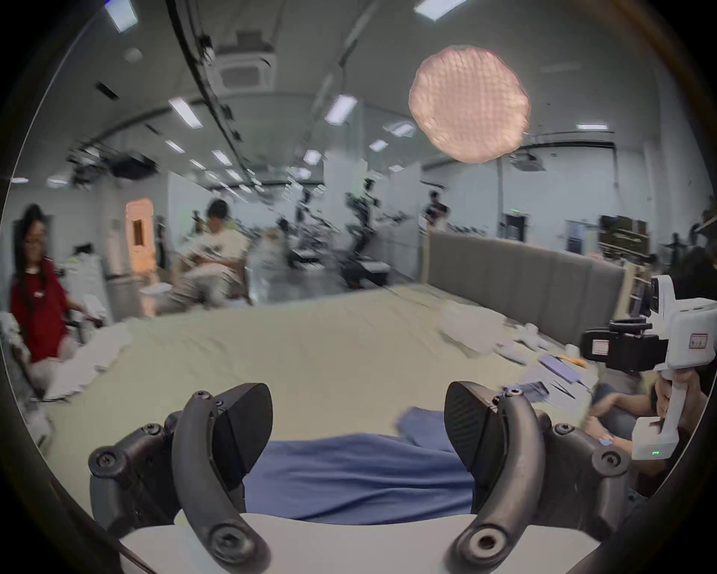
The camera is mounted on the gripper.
(1) If I'm looking through this camera, how far away is the point at column 346, row 180? Answer in m. Number only.
Solution: 5.77
(2) Is the point at column 379, row 348 nearer the camera than the point at column 411, row 255 is?
Solution: Yes
(3) What's the distance to the point at column 299, row 370 from the camera position? Answer in m. Number only.
Solution: 0.55
(4) Are the camera and the point at column 289, row 283 separated by more than 2 m?
Solution: Yes
